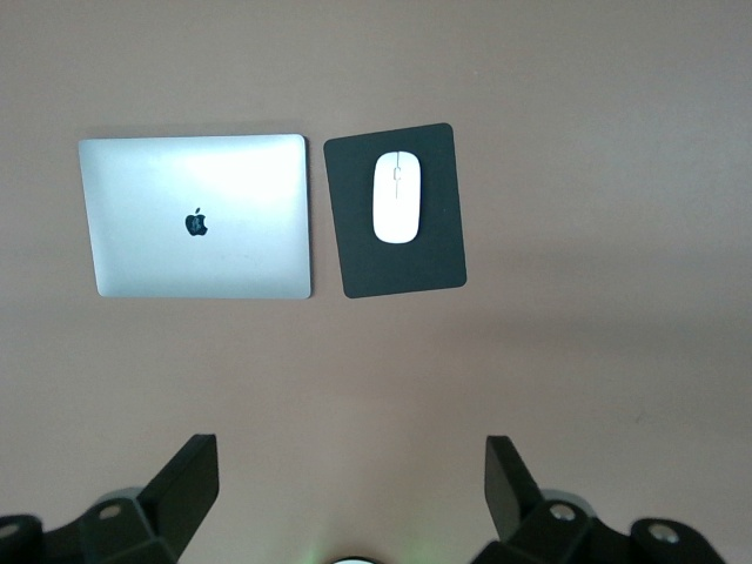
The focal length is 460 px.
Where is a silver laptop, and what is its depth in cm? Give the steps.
Position in the image: (196, 216)
Edges: (89, 221), (307, 215)
Apparent size = √((307 - 89)² + (221 - 215)²) = 218 px
Physical size ≈ 30.1 cm
Distance from the camera = focal length · physical size / apparent size = 460 · 30.1 / 218 = 63.5 cm
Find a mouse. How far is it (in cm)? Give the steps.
Position in the image: (397, 167)
Edges: (396, 152), (396, 243)
Apparent size = 243 - 152 = 91 px
Physical size ≈ 11.4 cm
Distance from the camera = focal length · physical size / apparent size = 460 · 11.4 / 91 = 57.6 cm
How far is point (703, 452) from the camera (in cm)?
62.6
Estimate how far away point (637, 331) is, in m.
0.600
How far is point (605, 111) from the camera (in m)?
0.550
